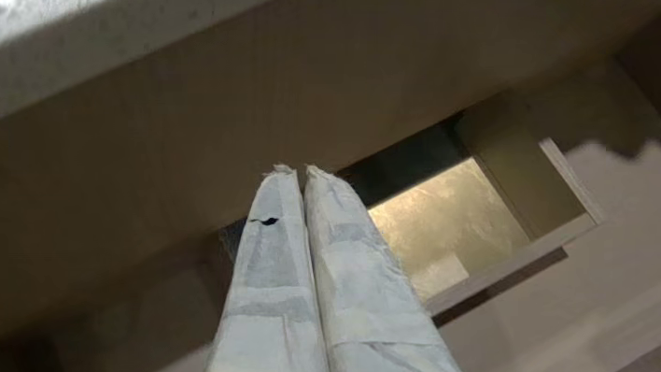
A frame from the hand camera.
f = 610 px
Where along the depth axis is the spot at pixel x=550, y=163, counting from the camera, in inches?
About 29.3 in.
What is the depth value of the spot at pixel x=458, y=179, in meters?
About 0.871 m.
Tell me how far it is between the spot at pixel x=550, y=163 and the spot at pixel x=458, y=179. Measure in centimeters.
About 15.0 cm.
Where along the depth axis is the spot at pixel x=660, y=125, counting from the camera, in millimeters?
About 923 mm.
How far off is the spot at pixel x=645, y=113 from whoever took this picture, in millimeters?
About 927 mm.
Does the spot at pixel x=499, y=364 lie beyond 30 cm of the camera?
Yes.
